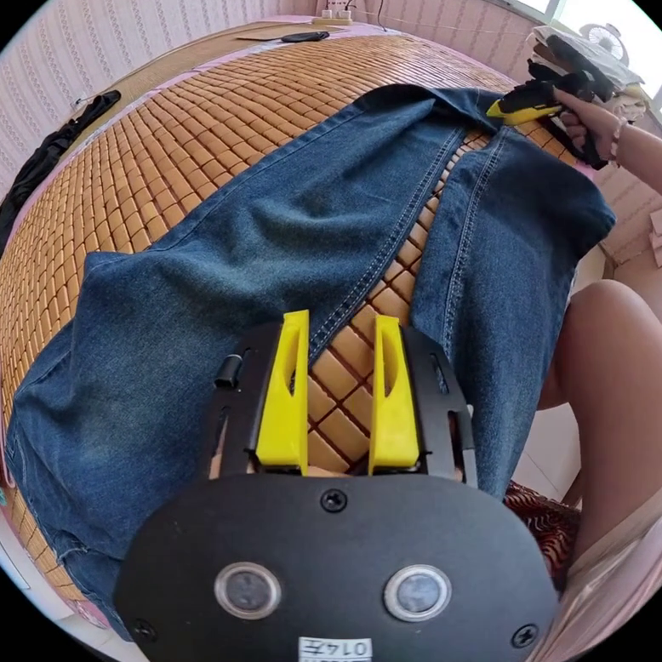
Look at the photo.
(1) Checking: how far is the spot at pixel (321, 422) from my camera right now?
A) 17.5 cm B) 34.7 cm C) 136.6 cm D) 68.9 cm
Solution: A
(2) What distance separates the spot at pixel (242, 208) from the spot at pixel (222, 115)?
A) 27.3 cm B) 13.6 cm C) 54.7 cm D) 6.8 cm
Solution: A
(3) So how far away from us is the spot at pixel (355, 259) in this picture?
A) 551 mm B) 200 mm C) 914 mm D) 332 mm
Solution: B
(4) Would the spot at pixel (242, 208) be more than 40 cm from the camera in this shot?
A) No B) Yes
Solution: A
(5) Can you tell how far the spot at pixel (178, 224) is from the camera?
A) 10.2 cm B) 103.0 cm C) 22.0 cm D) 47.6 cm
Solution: C
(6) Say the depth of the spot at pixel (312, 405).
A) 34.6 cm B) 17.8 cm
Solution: B
